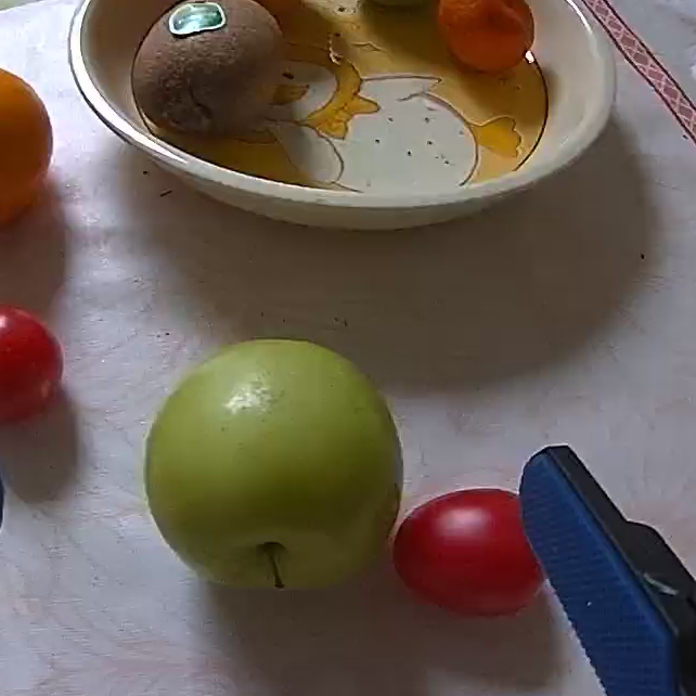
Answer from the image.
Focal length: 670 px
**Sliding a ruler held flat across the picture from its top edge downward, which of the green apple seen at x=273, y=463 or the green sticker seen at x=198, y=17 does the ruler reach first?**
the green sticker

**In a nearest-first ordering of the green sticker seen at x=198, y=17 and the green apple seen at x=273, y=463 by distance from the camera, would placing the green apple seen at x=273, y=463 first be wrong or correct?**
correct

